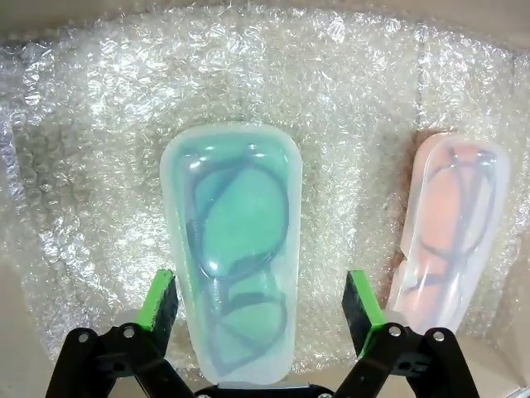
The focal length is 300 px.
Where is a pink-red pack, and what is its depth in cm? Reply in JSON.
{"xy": [451, 228], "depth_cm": 14.6}
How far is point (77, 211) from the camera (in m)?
0.15
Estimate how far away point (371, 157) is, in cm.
15.3
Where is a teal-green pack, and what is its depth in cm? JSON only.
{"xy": [234, 249], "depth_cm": 14.5}
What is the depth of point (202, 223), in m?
0.14
